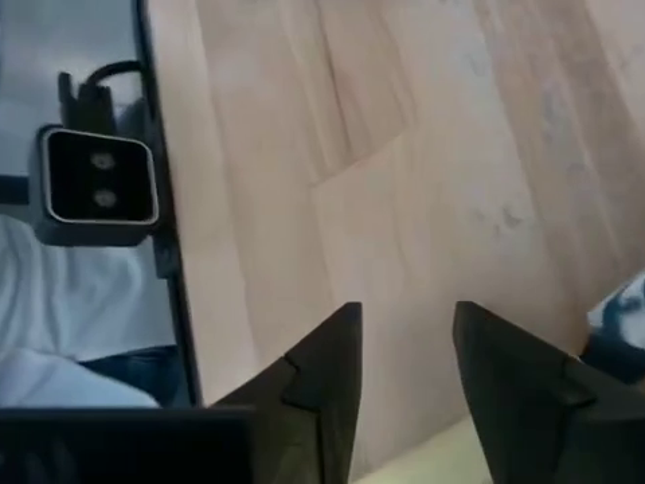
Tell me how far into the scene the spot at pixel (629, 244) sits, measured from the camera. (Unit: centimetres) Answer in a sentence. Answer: The spot at pixel (629, 244) has a depth from the camera of 8.1 centimetres.
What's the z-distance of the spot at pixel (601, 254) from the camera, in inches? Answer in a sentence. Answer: The spot at pixel (601, 254) lies at roughly 3.3 inches from the camera.
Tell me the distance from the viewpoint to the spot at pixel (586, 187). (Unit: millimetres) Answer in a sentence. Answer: The spot at pixel (586, 187) lies at roughly 87 millimetres from the camera.
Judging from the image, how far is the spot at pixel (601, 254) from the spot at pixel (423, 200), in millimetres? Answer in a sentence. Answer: The distance of the spot at pixel (601, 254) from the spot at pixel (423, 200) is about 45 millimetres.
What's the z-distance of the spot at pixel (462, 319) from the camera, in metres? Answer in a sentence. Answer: From where the picture was taken, the spot at pixel (462, 319) is about 0.097 metres away.
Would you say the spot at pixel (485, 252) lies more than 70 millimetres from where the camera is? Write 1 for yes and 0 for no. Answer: 1
